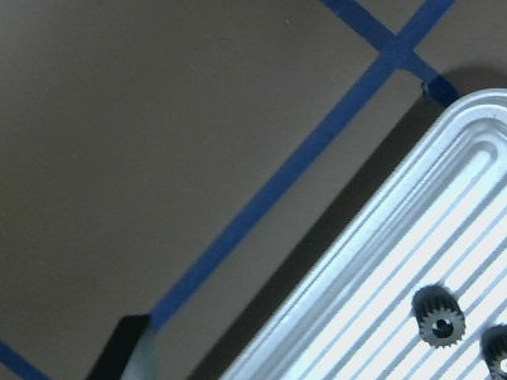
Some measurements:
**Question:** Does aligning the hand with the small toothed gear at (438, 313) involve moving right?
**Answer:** yes

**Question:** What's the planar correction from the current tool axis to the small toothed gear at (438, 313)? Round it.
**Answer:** 0.06 m to the right, 0.04 m down

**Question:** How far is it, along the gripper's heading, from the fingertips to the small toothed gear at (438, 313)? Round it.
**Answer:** 0.10 m

